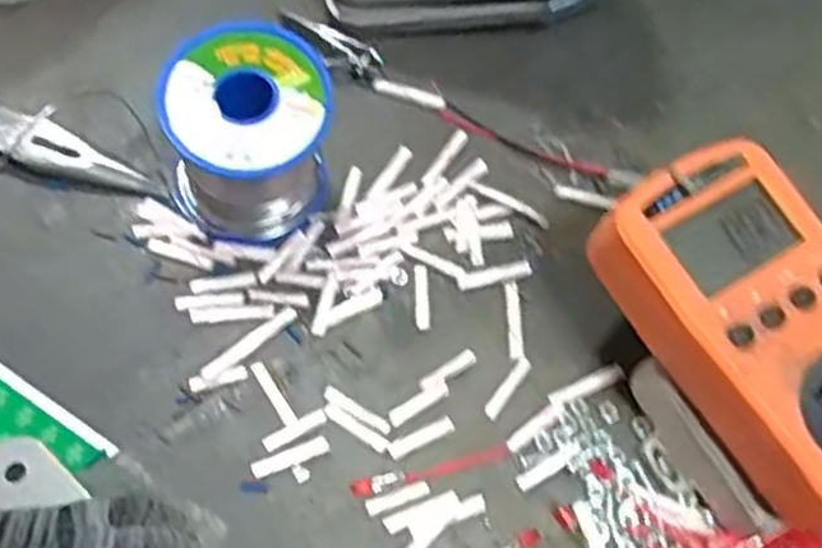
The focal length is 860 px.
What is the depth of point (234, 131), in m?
0.322
